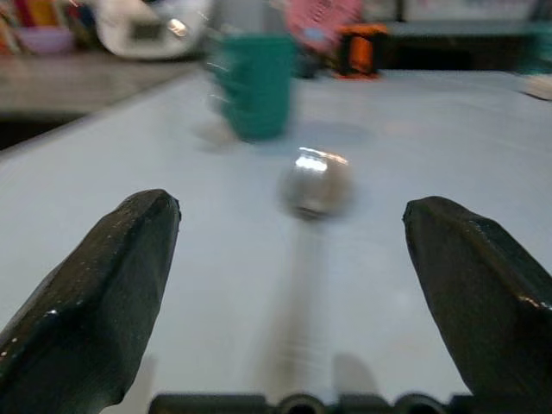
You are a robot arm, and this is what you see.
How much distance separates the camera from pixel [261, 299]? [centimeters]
approx. 16.1 cm
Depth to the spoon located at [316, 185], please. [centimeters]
approx. 22.4 cm
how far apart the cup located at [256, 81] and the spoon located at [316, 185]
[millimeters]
approx. 135 mm
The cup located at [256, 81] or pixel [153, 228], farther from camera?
the cup located at [256, 81]
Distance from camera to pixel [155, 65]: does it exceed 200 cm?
no
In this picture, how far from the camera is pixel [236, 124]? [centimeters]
approx. 34.5 cm
